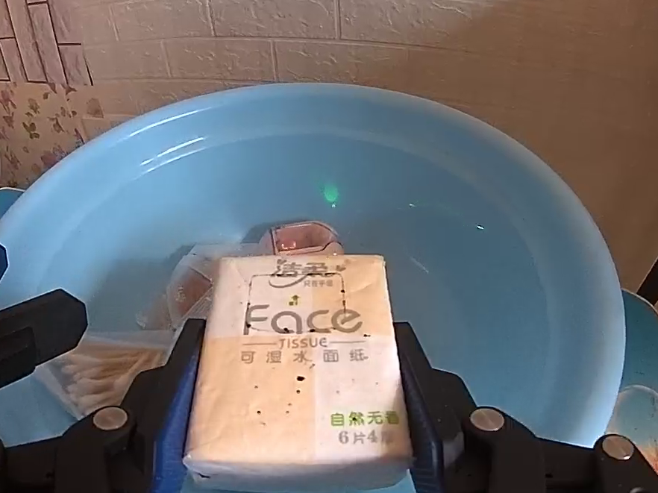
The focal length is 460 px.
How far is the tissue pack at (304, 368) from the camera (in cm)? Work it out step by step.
True size ≈ 4.5 cm
Edges: (198, 374), (398, 364)
Size in pixels = sqrt((398 - 198)^2 + (374 - 364)^2) = 200 px
Distance = focal length * true size / size in pixels = 460 * 4.5 / 200 = 10.3 cm
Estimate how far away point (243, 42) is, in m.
0.652
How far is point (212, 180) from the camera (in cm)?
26.1
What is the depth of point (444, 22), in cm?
53.3
